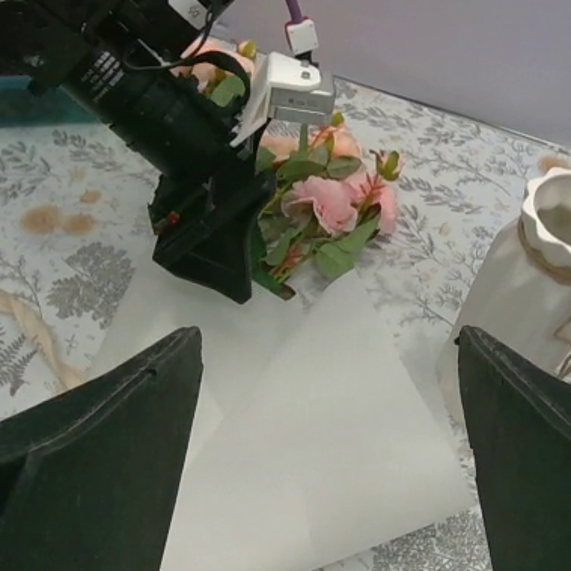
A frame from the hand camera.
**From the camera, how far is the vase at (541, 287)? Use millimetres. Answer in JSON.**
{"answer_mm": 345}

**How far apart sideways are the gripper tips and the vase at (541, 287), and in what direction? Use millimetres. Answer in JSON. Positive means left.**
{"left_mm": -122}

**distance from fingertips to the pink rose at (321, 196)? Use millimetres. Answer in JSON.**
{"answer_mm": 419}

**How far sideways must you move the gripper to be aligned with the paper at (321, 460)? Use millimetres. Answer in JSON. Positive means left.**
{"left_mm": 9}

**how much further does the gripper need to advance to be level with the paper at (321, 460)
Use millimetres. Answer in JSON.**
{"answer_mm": 105}

